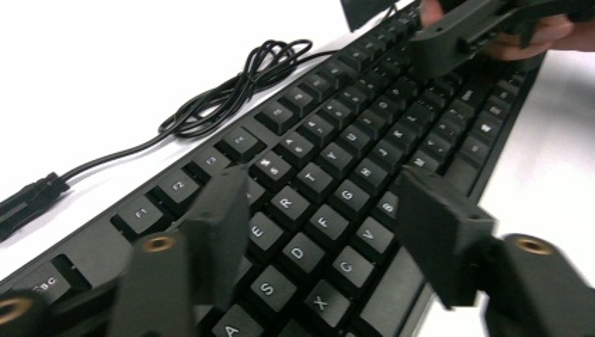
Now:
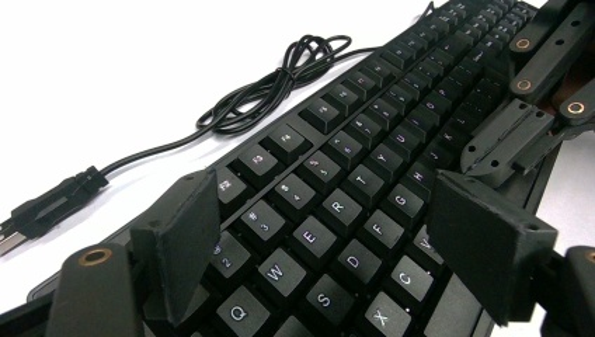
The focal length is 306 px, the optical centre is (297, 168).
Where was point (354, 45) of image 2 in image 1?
[315, 48]
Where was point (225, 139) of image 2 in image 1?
[187, 142]
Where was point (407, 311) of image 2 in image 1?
[346, 296]
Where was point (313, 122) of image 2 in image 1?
[268, 124]
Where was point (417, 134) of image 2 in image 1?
[368, 132]
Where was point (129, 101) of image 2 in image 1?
[94, 109]
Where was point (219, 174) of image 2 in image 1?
[173, 176]
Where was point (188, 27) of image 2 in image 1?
[155, 35]
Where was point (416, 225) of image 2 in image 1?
[361, 217]
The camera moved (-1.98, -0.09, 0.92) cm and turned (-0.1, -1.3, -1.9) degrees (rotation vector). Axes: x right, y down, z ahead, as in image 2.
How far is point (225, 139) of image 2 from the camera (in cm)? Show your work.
In image 1: (187, 142)
Lens distortion: small
Without the rotation = (187, 142) rotated by (0.1, 1.3, 1.9) degrees = (196, 138)
Parallax in x = 196 - 225 = -29 px
Pixels from centre = 196 - 297 = -101 px
Depth = (focal length * move right - pixels from centre * move ahead) / parallax = (306 * (-1.98) - (-101) * 0.92) / (-29) = (-605.88 - (-92.92)) / (-29) = -512.96 / (-29) = 17.7 cm
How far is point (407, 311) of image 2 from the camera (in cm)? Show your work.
In image 1: (346, 296)
Lens distortion: small
Without the rotation = (346, 296) rotated by (0.1, 1.3, 1.9) degrees = (349, 298)
Parallax in x = 349 - 407 = -58 px
Pixels from centre = 349 - 297 = 52 px
Depth = (focal length * move right - pixels from centre * move ahead) / parallax = (306 * (-1.98) - 52 * 0.92) / (-58) = (-605.88 - 47.84) / (-58) = -653.72 / (-58) = 11.3 cm
